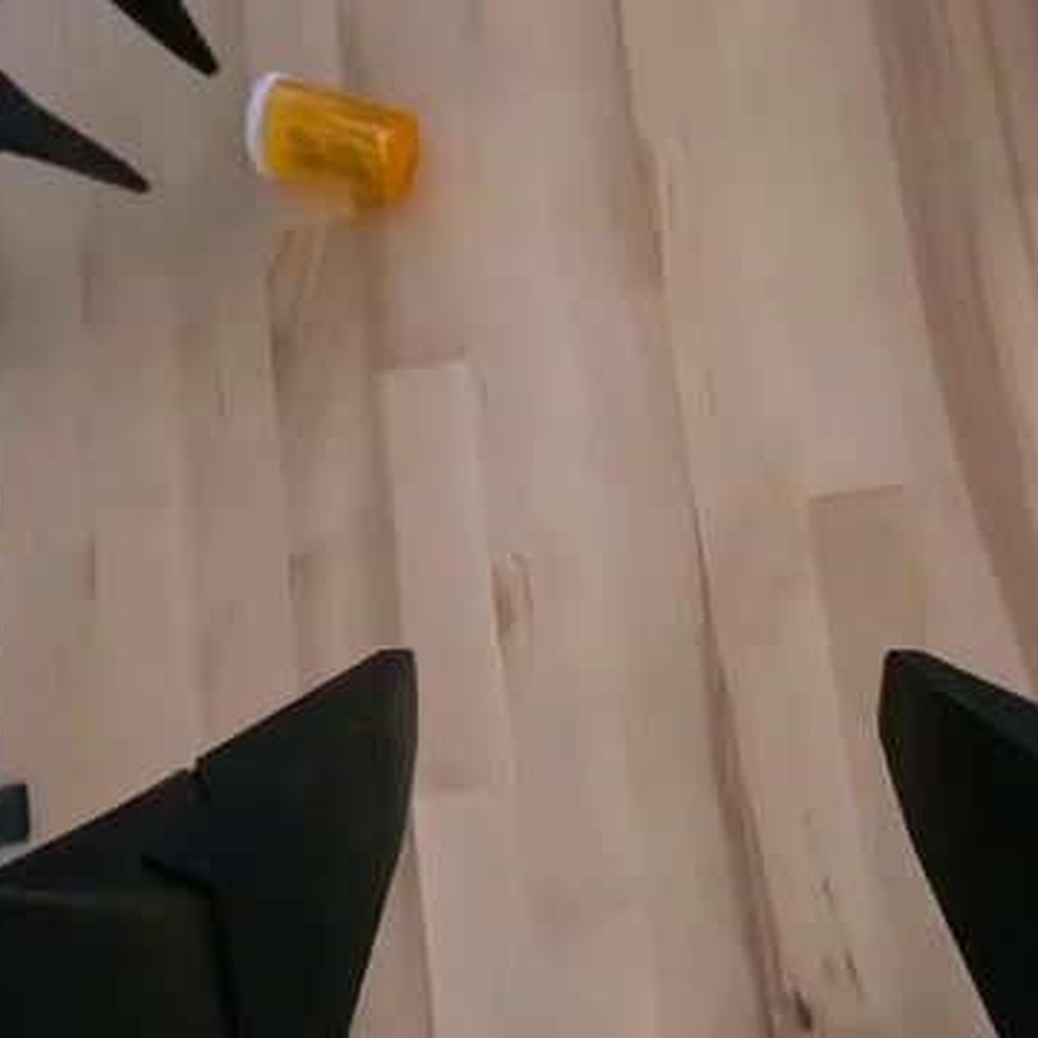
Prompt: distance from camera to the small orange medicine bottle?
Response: 409 millimetres

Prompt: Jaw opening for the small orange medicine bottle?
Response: 42 millimetres

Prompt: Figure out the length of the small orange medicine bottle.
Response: 73 millimetres

